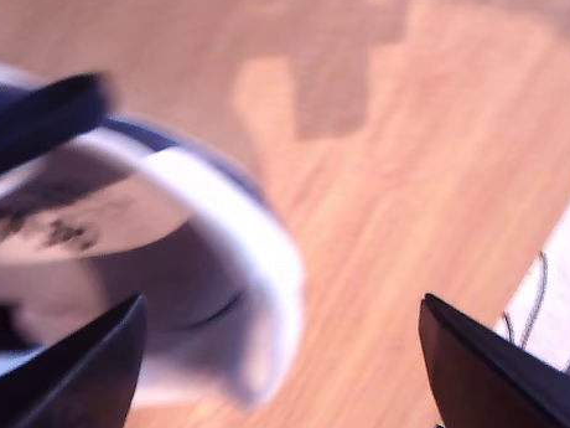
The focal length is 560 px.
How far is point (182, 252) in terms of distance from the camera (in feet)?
0.700

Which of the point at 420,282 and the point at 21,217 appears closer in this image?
the point at 21,217

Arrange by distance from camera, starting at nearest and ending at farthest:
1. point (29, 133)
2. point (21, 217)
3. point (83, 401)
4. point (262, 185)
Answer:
point (83, 401) < point (29, 133) < point (21, 217) < point (262, 185)

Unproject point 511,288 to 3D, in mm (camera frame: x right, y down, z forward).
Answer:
(105, 34, 267)

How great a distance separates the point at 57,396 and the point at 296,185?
156 mm

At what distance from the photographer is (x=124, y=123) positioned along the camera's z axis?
0.699ft

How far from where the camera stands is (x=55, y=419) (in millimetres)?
89

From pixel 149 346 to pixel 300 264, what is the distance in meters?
0.084

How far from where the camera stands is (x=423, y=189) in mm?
248

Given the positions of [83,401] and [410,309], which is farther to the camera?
[410,309]

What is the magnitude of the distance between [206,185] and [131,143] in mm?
24

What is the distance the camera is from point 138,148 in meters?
0.154

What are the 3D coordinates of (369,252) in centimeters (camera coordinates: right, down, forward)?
(3.7, 1.7, 24.8)

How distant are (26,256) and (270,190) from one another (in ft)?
0.311

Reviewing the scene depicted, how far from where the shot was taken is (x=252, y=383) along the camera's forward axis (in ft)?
0.491

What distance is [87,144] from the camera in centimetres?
14.9

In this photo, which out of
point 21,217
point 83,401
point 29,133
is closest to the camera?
point 83,401

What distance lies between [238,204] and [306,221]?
8.0cm

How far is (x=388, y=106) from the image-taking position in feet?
0.778

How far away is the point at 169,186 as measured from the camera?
6.15 inches

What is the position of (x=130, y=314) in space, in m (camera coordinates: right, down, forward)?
(-0.032, 0.021, 0.118)

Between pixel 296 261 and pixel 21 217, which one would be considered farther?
pixel 296 261
